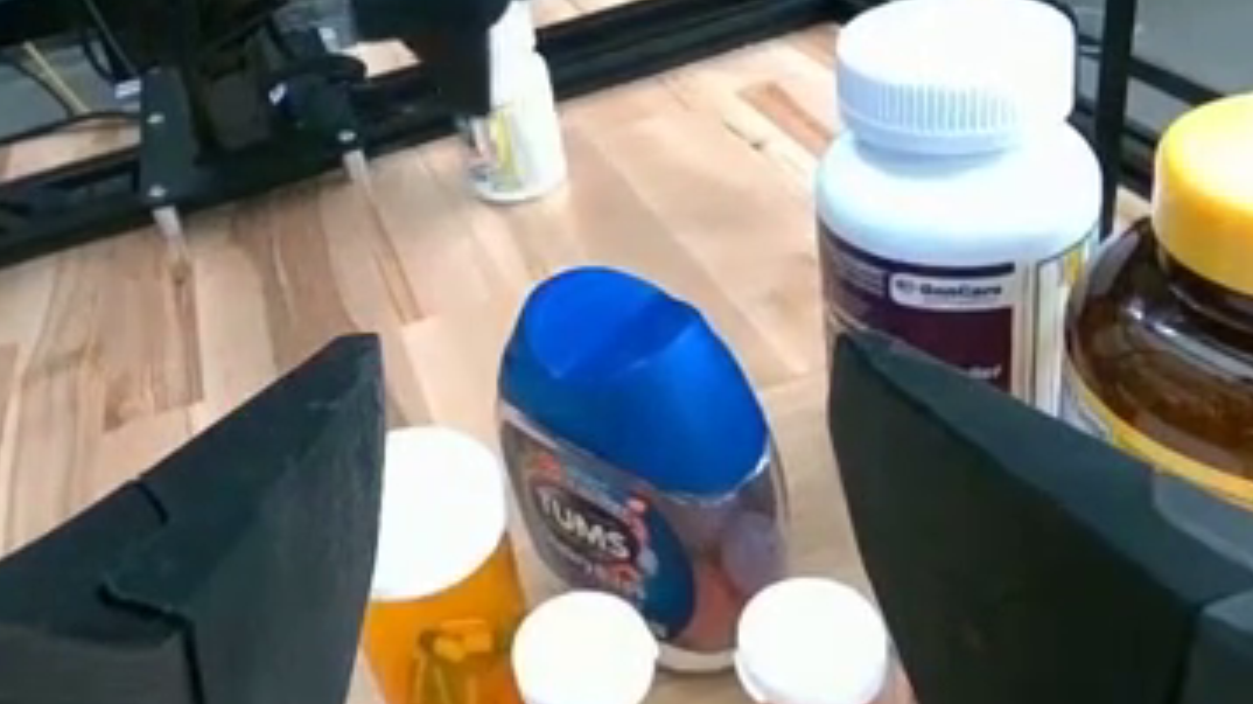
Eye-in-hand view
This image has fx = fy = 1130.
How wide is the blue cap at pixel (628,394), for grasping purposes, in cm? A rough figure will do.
4 cm.
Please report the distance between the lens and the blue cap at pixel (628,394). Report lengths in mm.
231 mm.
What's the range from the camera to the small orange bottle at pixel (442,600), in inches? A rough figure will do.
9 in.
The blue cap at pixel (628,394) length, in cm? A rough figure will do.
6 cm.
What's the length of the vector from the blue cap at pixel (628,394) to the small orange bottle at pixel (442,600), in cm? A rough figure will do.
6 cm.
